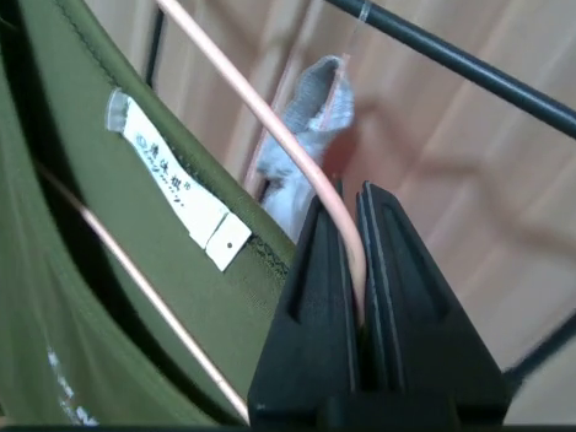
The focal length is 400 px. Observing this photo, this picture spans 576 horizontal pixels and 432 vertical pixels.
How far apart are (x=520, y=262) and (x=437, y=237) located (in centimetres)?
12.2

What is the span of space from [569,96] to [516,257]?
0.772 feet

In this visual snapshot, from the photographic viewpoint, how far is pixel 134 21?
2.482 feet

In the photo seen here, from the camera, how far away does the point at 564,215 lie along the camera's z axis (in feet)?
1.612

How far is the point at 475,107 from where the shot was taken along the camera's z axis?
0.488 metres

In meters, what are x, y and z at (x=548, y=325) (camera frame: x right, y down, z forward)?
(0.405, 0.171, 0.583)

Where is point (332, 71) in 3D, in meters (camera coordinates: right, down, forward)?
(0.059, -0.191, 0.522)

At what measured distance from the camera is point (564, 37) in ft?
1.314

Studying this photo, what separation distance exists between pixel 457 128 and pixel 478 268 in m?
0.224

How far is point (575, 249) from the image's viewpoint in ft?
1.660

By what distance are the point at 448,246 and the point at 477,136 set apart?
7.16 inches

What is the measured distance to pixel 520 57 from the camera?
0.434m

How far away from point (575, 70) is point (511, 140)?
0.103m

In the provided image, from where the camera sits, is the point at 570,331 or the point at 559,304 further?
the point at 559,304

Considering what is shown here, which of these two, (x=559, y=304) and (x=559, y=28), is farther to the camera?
(x=559, y=304)

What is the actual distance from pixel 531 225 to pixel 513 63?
21.9 cm

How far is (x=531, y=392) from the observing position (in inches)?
25.88

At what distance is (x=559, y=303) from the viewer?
55.5 cm

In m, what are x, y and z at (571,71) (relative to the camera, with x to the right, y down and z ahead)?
(0.314, -0.160, 0.412)

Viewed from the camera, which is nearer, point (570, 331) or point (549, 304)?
point (570, 331)

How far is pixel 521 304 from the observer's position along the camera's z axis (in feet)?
1.926
